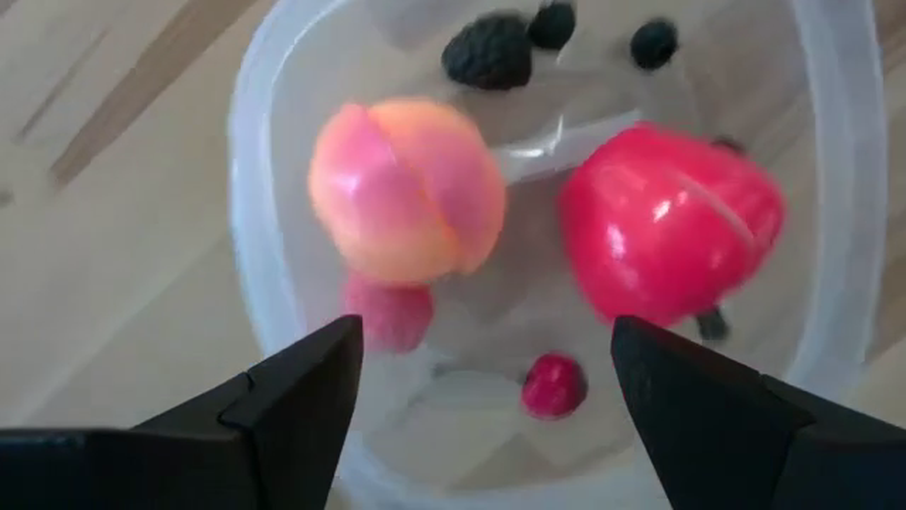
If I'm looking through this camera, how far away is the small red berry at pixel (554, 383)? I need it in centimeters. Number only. 16.7
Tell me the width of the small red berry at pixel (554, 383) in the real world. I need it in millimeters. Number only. 22
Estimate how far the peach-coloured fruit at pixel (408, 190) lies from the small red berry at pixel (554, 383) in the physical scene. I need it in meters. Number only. 0.096
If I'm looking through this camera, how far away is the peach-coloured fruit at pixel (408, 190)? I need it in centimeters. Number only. 10.9
